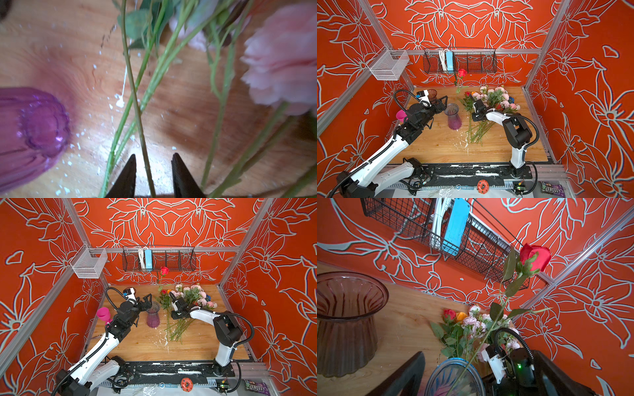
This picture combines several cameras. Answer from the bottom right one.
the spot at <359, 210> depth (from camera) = 34.6 centimeters
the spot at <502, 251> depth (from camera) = 53.1 centimeters
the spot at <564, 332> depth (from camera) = 66.4 centimeters
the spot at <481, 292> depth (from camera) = 69.4 centimeters
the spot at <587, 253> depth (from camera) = 66.3 centimeters
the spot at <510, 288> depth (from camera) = 18.7 centimeters
